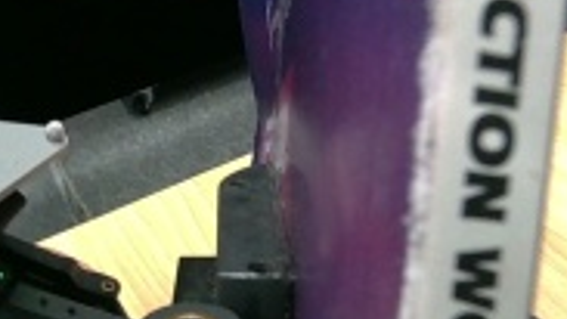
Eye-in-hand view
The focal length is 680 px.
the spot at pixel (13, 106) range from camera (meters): 1.31
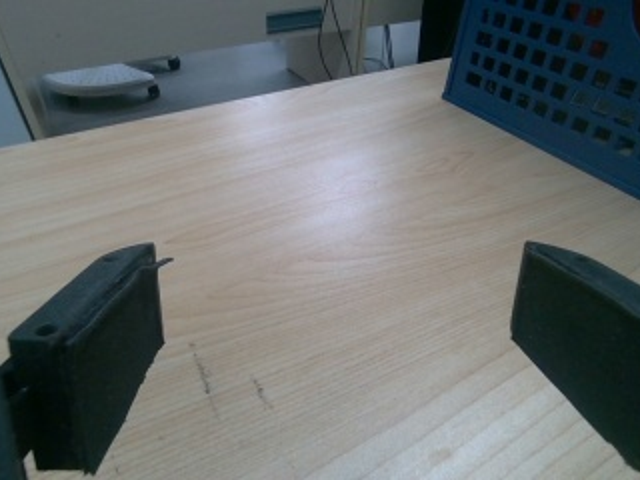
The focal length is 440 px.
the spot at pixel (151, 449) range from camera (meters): 0.17
